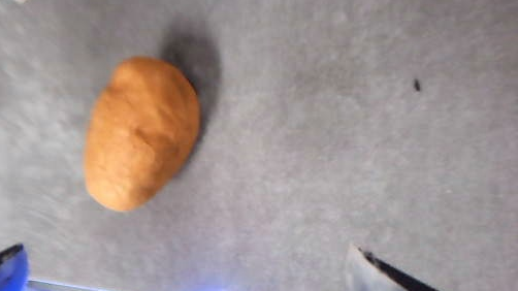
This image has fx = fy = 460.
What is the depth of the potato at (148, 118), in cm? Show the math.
True size ≈ 9.0 cm
Opposite edges: (99, 201), (177, 70)
Size in the image = √((177 − 99)² + (201 − 70)²) = 152 px
Depth = focal length × true size / size in the image = 460 × 9.0 / 152 = 27.2 cm
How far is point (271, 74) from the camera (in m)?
0.256
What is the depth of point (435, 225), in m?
0.221
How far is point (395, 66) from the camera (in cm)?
21.9
